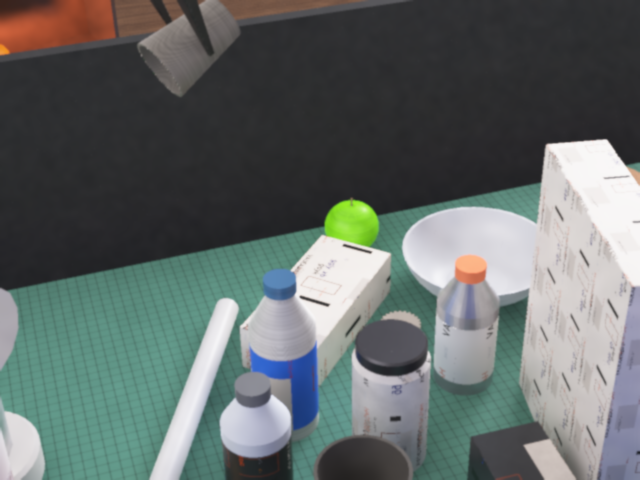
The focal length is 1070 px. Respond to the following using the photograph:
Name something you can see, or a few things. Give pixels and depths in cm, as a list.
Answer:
- bottle [466,329]: 102.1 cm
- jar [392,385]: 90.9 cm

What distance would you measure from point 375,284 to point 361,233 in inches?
3.86

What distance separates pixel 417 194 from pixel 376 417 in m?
0.606

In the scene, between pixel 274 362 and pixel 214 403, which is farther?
pixel 214 403

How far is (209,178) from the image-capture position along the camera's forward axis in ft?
4.497

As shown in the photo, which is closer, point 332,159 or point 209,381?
point 209,381

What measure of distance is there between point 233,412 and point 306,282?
27.1 cm

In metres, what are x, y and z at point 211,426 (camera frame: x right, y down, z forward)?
(-0.106, 0.181, 1.040)

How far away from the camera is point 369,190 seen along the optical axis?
146.2 centimetres

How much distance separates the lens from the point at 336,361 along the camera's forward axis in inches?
43.70

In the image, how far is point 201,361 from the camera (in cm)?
108.1

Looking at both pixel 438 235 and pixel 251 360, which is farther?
pixel 438 235

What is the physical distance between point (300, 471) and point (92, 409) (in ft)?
0.740

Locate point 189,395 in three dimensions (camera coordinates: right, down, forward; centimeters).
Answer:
(-12.7, 15.1, 104.0)

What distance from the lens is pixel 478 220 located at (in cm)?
126.3

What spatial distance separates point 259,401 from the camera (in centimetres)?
88.0

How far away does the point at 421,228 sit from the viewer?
4.070 ft

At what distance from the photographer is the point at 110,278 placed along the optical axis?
124.4cm
